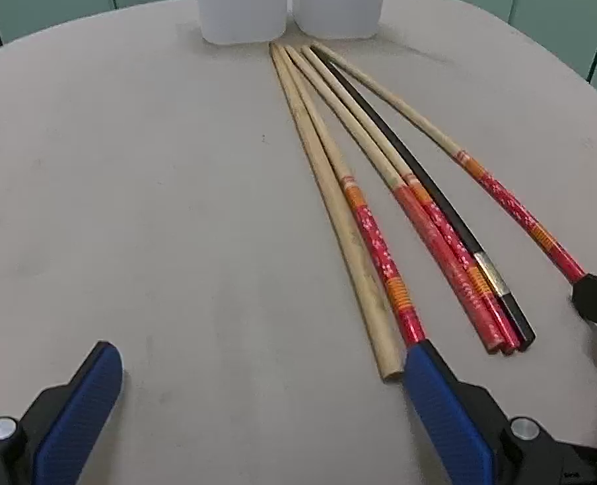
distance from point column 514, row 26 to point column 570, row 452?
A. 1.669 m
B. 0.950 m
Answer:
A
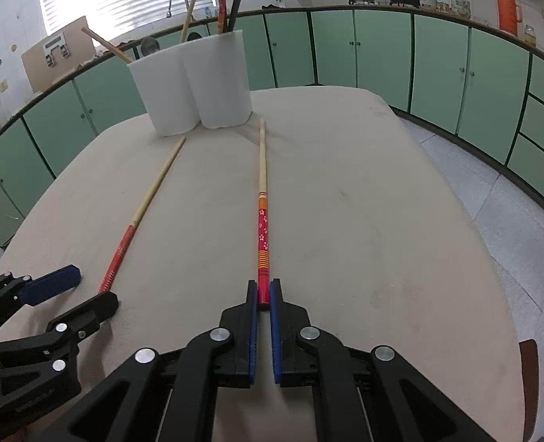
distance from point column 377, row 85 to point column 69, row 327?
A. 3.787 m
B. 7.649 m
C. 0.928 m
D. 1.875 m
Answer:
D
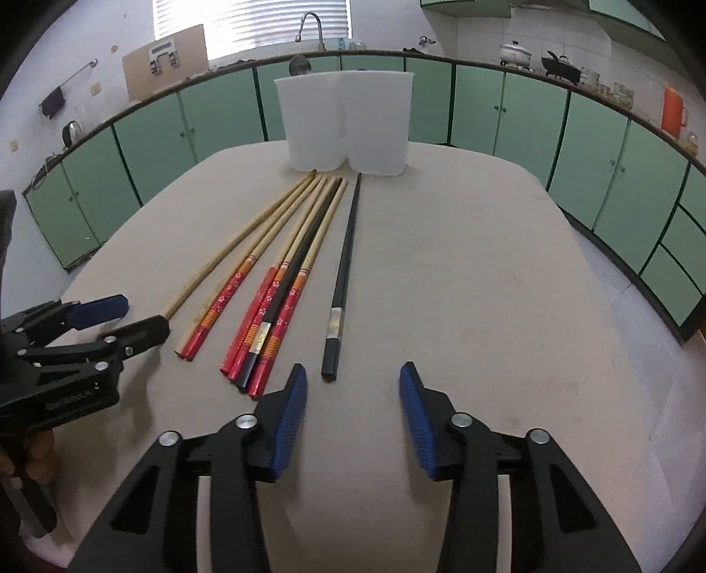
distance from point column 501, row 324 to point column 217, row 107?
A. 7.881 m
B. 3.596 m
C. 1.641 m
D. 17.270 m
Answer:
C
